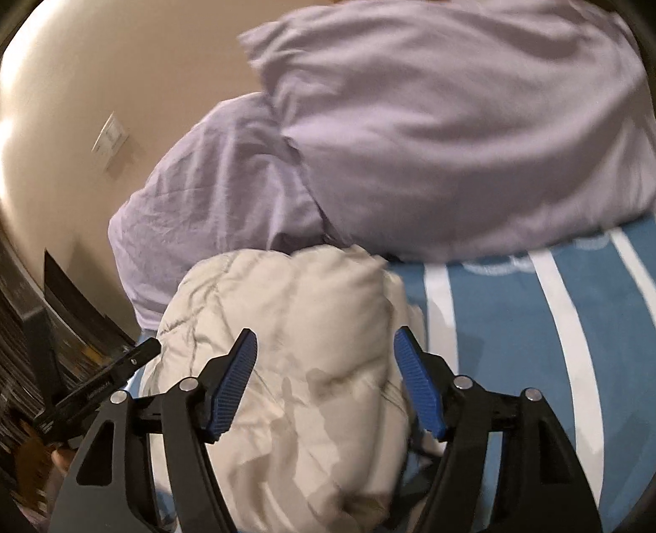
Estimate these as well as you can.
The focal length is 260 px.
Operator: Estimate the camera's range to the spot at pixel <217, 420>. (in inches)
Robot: Maybe 2.4 in.
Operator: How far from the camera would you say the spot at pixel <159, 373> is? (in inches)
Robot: 7.2 in from the camera.
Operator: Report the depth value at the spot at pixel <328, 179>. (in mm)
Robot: 274 mm, roughly.
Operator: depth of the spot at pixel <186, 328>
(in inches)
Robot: 7.8 in or so.
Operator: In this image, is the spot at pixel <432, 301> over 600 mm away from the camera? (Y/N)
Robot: N
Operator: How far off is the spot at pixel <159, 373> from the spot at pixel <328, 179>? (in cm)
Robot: ~26.4 cm
